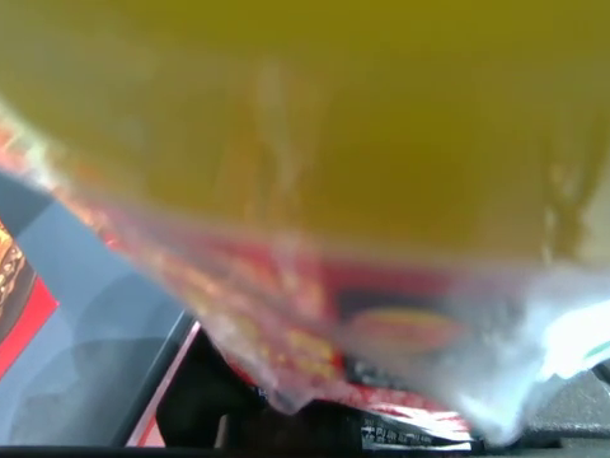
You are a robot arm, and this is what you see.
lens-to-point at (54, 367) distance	23.2 centimetres
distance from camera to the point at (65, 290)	25.9 centimetres
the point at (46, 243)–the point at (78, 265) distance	2.6 centimetres
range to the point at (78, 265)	27.1 centimetres
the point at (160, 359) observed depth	24.4 centimetres
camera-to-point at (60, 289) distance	25.9 centimetres
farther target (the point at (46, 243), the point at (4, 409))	the point at (46, 243)
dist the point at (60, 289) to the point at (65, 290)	0.3 centimetres
